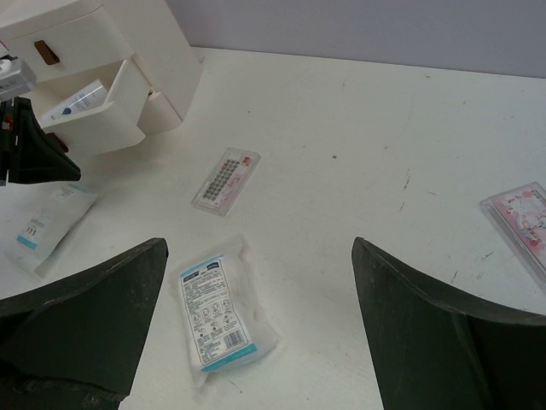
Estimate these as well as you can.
**Question:** Which is the closer of the two, the spot at pixel x=125, y=299 or the spot at pixel x=343, y=191?
**Answer:** spot at pixel x=125, y=299

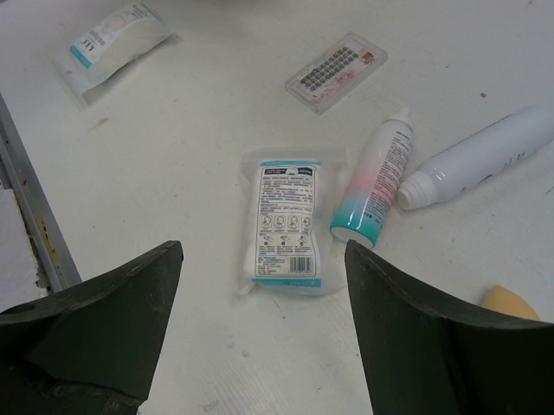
**Question:** Which is the closer of the two, the spot at pixel x=361, y=172 or the spot at pixel x=49, y=79?
**Answer:** spot at pixel x=361, y=172

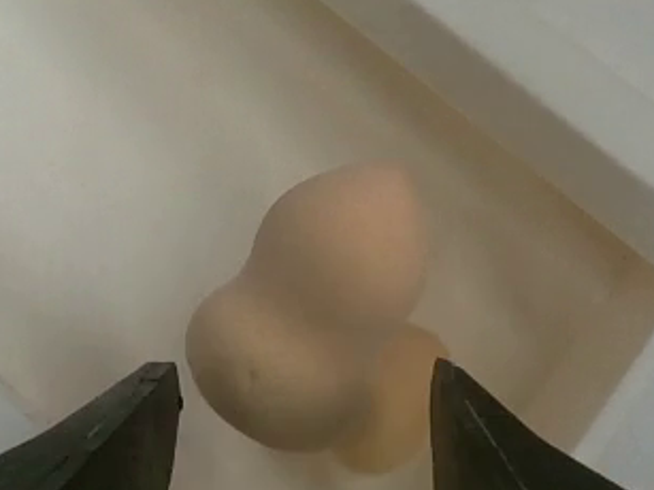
**Question:** Which is the closer of the two, the spot at pixel x=582, y=116 or the spot at pixel x=139, y=64?
**Answer:** spot at pixel x=582, y=116

